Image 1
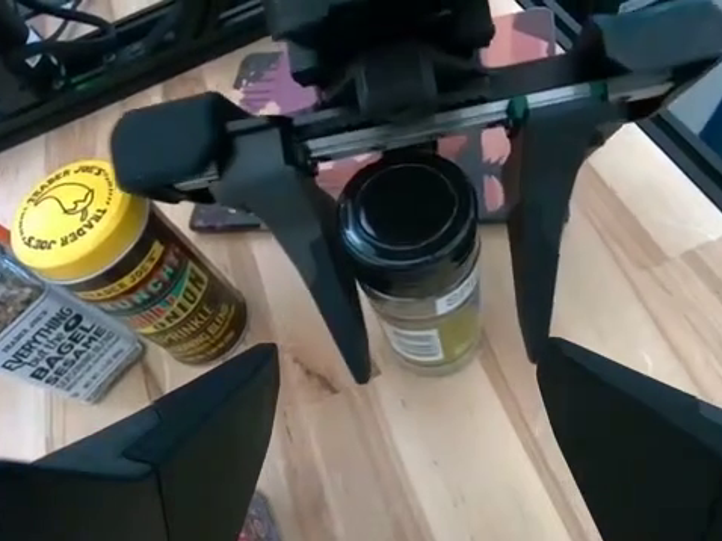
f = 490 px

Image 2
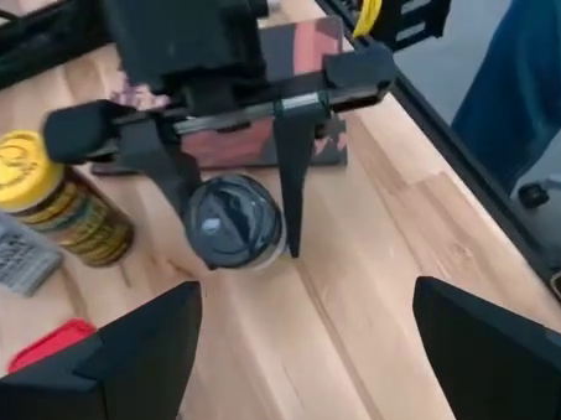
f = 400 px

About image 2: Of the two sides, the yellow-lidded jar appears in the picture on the left.
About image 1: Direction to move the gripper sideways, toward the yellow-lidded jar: left.
